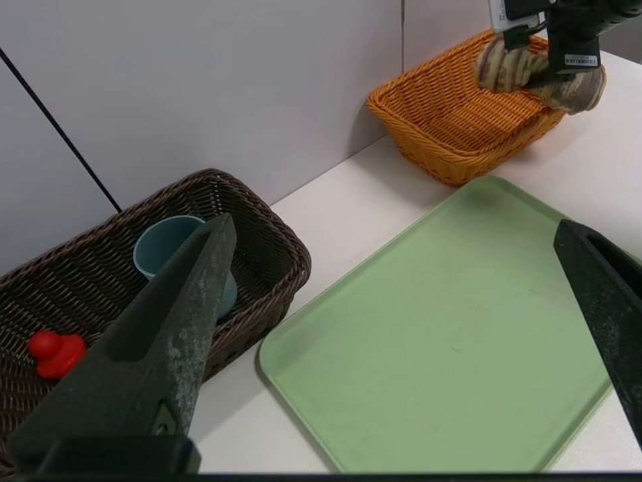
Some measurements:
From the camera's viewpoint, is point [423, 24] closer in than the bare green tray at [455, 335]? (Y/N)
N

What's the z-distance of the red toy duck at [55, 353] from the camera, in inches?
Around 17.5 inches.

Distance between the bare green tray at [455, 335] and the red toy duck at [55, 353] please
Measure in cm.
Approximately 39.7 centimeters.

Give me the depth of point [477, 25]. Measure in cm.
About 64.1 centimeters.

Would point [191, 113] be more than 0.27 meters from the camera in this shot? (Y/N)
Y

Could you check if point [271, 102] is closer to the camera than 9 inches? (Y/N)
N

